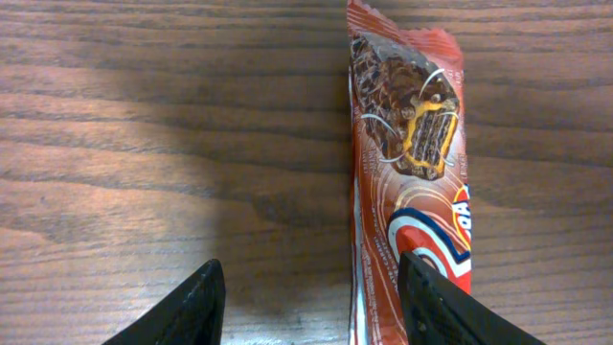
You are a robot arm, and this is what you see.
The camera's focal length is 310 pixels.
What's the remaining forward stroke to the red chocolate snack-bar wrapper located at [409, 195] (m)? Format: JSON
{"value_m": 0.016}
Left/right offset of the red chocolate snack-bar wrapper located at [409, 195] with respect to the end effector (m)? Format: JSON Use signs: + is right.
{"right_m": 0.034}
